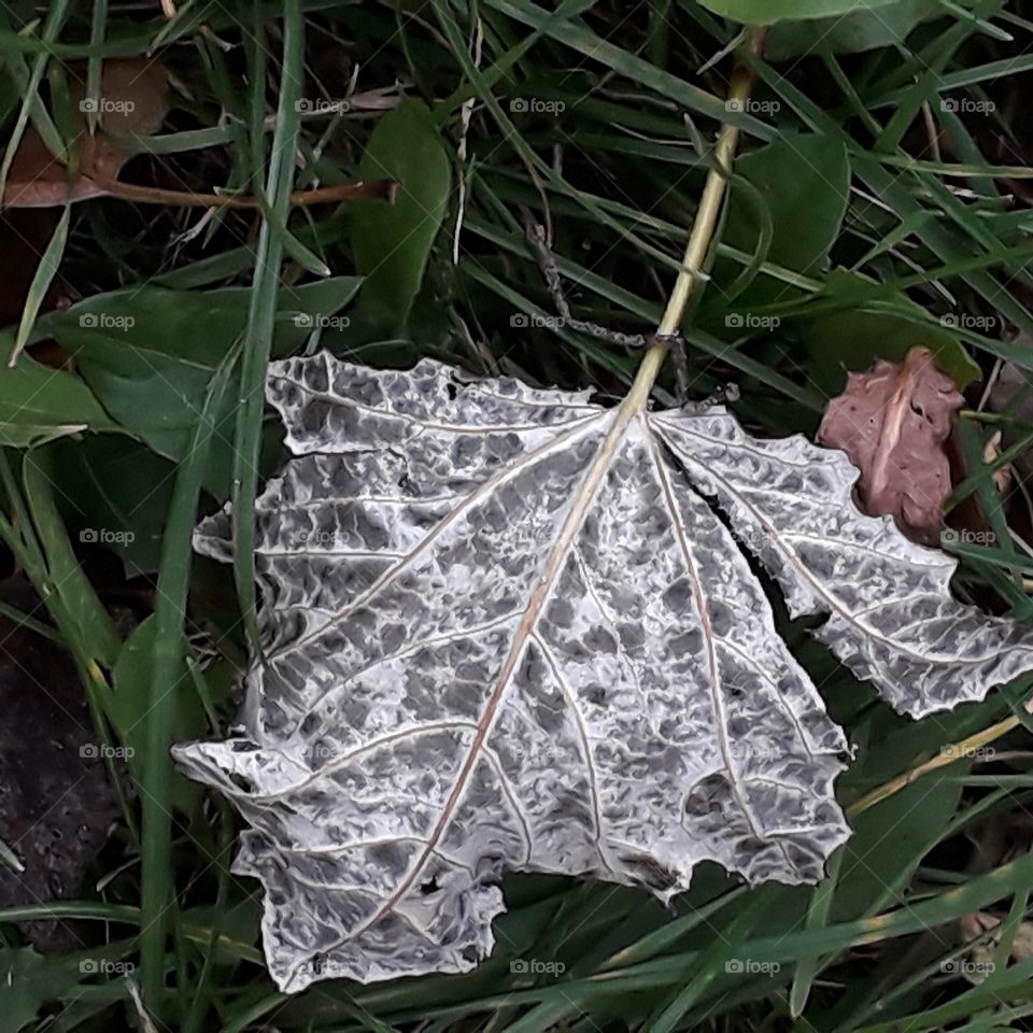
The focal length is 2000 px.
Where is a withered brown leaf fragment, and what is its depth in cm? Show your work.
Location: (897, 440)
Edge pixels: (887, 363), (913, 539)
Size in pixels = √((913 - 887)² + (539 - 363)²) = 178 px
Physical size ≈ 2.2 cm
Depth = focal length · physical size / size in pixels = 2000 · 2.2 / 178 = 24.7 cm
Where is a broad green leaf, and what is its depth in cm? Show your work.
Location: (178, 354)
Edge pixels: (19, 364), (352, 296)
Size in pixels = √((352 - 19)² + (364 - 296)²) = 340 px
Physical size ≈ 4.1 cm
Depth = focal length · physical size / size in pixels = 2000 · 4.1 / 340 = 24.1 cm
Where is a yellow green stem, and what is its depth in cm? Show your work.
Location: (699, 231)
Edge pixels: (638, 409), (764, 28)
Size in pixels = √((764 - 638)² + (409 - 28)²) = 401 px
Physical size ≈ 4.9 cm
Depth = focal length · physical size / size in pixels = 2000 · 4.9 / 401 = 24.4 cm
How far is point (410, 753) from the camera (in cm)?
22.7
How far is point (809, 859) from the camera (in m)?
0.235
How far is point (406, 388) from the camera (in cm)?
23.4
